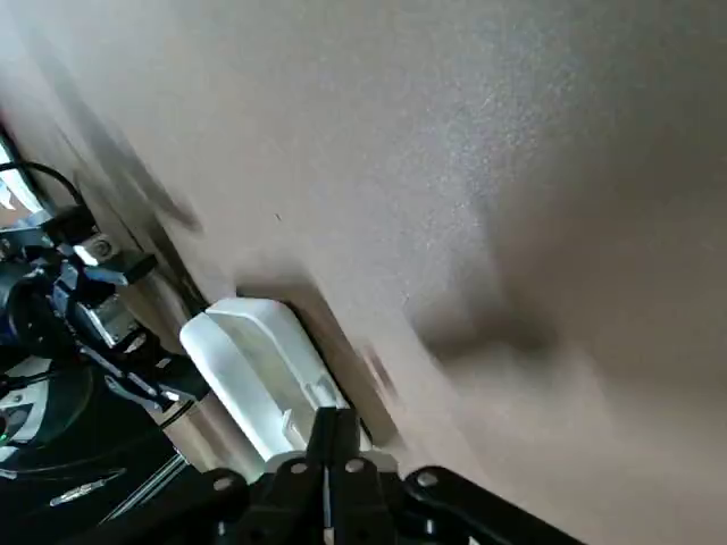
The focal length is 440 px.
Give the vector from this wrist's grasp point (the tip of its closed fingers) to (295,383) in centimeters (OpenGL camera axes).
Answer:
(-2.3, 0.5, -4.6)

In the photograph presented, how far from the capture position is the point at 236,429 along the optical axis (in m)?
0.48

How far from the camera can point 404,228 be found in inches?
5.03

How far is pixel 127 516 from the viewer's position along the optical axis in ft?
0.30

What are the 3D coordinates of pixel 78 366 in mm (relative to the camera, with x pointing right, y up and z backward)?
(-246, -79, -375)

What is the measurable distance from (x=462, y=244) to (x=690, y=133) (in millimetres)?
55

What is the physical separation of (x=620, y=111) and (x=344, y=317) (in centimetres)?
12.6

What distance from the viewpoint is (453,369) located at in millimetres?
151

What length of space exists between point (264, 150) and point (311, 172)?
23 millimetres

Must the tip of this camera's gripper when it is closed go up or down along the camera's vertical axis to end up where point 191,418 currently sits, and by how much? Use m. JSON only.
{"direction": "down", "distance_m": 0.172}

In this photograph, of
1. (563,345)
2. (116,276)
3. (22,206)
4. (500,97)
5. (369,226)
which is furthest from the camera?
(22,206)

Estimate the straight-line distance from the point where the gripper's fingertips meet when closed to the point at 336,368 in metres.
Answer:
0.06

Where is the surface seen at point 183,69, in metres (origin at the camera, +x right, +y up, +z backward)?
(-0.065, 0.073, -0.156)

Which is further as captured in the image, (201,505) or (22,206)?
(22,206)

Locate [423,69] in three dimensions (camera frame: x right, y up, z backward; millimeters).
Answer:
(13, 45, -96)

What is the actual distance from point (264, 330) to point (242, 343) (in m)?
0.01

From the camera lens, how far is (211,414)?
0.54 m

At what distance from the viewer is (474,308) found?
0.417ft

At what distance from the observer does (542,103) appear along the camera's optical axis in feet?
0.27

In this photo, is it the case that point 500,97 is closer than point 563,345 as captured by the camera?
Yes

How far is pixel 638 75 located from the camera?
71 mm

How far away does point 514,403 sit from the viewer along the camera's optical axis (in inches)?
5.51

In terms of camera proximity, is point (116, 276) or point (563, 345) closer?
point (563, 345)

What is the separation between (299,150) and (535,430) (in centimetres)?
11.7

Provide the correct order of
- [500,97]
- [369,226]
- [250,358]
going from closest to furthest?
[500,97]
[369,226]
[250,358]

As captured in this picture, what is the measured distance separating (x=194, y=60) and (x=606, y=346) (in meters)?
0.15

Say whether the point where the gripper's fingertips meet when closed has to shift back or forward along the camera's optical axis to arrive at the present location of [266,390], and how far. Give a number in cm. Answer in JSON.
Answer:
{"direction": "forward", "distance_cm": 4.2}
